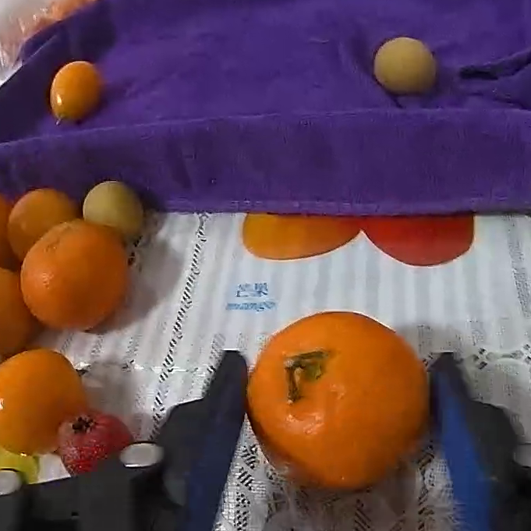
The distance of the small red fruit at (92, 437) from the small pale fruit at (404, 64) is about 0.177 m.
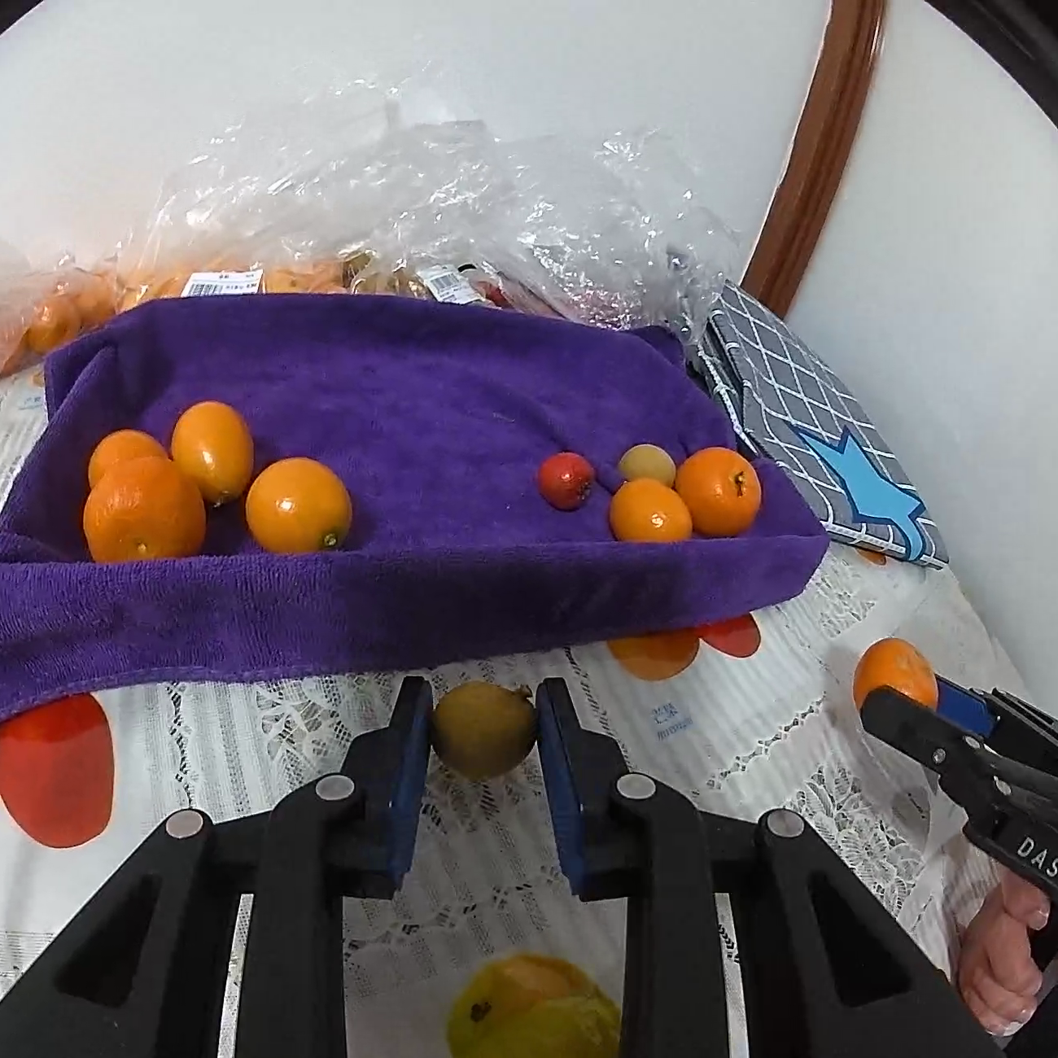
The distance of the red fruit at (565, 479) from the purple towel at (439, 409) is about 0.083 m.
